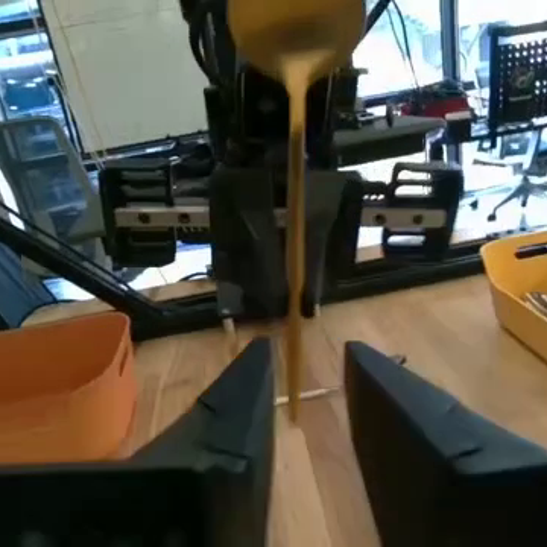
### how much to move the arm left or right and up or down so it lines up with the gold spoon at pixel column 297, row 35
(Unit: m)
0.003 metres to the left, then 0.072 metres up

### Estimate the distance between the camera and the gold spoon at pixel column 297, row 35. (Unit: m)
about 0.158 metres

